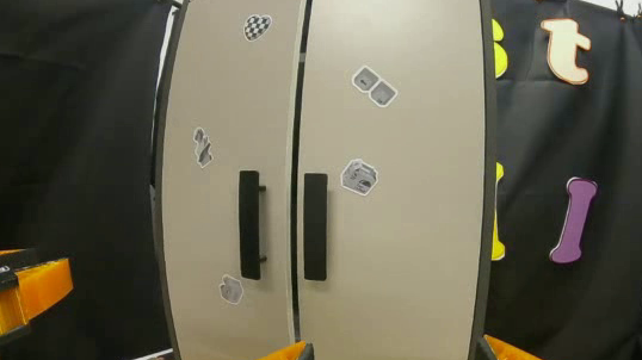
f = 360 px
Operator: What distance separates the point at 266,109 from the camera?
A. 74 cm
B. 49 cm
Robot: B.
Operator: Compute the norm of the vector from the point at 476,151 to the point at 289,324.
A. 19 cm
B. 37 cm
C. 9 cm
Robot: B.
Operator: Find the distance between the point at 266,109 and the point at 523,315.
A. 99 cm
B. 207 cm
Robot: A.
